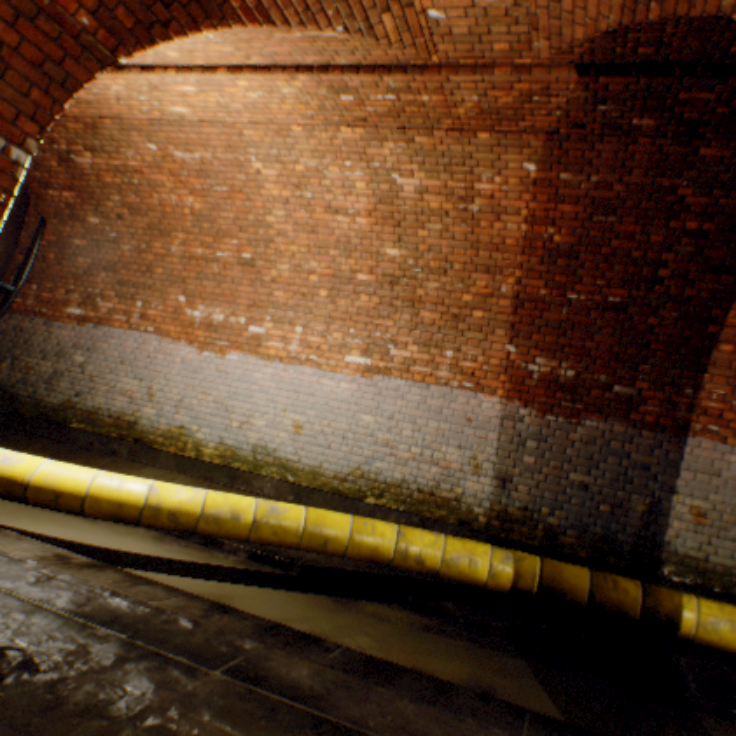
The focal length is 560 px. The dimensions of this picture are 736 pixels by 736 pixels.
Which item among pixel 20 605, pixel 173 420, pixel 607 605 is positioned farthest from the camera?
pixel 173 420

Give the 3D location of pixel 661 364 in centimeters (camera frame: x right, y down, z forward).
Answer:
(339, -4, 623)

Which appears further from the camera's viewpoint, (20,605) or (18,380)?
(18,380)

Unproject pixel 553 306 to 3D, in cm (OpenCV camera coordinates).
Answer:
(225, -73, 663)

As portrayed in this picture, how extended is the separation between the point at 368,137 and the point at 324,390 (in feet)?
10.7

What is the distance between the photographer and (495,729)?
229cm

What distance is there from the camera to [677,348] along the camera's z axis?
20.2 ft

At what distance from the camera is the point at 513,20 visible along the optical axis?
13.9 ft

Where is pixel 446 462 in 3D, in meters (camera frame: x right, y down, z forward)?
(1.01, 1.19, 6.95)

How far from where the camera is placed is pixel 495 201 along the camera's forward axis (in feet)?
20.8

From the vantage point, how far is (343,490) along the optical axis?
7.35 m

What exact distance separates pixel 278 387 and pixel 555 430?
3774 mm

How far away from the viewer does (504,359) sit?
688 cm

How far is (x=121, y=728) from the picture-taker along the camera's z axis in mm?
1919

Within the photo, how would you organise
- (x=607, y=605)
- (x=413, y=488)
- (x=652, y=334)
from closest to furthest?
1. (x=607, y=605)
2. (x=652, y=334)
3. (x=413, y=488)

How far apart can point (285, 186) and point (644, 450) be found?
17.9ft

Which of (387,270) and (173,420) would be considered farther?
(173,420)

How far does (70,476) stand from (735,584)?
21.9 ft

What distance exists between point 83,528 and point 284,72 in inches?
197

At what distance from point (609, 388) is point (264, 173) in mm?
5069

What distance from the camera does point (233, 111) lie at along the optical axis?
6.37 meters

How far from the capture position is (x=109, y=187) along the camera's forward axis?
862 centimetres
